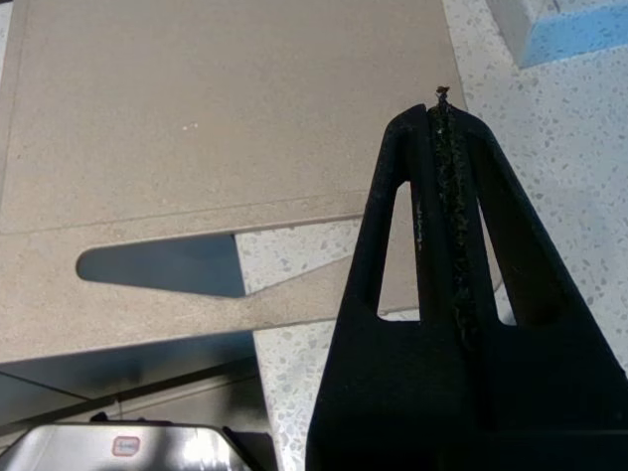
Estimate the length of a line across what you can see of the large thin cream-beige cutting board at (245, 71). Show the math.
Real size ≈ 25.0 cm
Edges: (0, 92), (453, 55)
Apparent size = √((453 − 0)² + (92 − 55)²) = 455 px
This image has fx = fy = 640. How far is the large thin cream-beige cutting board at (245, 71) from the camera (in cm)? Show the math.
Depth = focal length × real size ÷ apparent size = 640 × 25.0 ÷ 455 = 35.2 cm
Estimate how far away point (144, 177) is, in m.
0.32
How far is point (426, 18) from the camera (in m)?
0.36
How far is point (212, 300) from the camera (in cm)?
29.2
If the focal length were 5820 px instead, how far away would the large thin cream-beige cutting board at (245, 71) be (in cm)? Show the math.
Depth = focal length × real size ÷ apparent size = 5820 × 25.0 ÷ 455 = 319.8 cm
